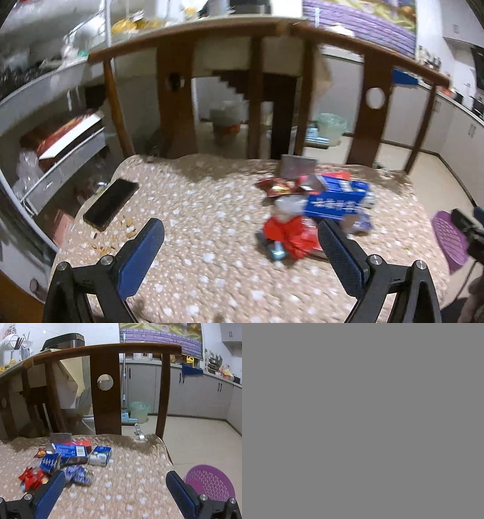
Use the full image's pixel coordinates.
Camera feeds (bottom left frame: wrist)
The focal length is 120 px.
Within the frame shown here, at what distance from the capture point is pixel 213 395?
4.874ft

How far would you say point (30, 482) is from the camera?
0.209 m

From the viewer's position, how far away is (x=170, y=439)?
3.947 feet

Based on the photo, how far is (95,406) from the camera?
390 mm

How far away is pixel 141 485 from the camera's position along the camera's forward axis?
26.7 centimetres

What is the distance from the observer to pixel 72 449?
0.332m

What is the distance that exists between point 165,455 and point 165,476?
0.087m

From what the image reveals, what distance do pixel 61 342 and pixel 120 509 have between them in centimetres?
107.6

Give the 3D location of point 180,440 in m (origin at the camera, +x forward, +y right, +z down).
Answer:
(1.173, 0.637, 0.194)

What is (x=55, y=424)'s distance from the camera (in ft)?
1.425

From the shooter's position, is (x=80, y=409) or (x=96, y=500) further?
(x=80, y=409)

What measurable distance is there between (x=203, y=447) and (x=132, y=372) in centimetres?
120.2

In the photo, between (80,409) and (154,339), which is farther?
(154,339)

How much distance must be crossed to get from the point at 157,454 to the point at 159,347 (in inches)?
13.04

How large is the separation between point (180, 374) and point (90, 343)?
1.458 metres

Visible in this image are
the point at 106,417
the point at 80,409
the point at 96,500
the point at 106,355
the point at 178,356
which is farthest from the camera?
the point at 178,356

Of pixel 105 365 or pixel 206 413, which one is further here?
pixel 206 413

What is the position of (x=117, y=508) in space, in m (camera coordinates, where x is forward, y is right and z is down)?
(0.210, -0.005, 0.188)

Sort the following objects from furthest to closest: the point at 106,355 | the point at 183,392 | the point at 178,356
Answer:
the point at 178,356, the point at 183,392, the point at 106,355

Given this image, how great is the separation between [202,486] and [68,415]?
137.9cm

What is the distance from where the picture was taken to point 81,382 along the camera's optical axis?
610mm

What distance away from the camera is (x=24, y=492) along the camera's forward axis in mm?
209

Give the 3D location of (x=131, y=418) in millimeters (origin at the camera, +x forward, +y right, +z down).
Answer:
(1496, 125, -37)
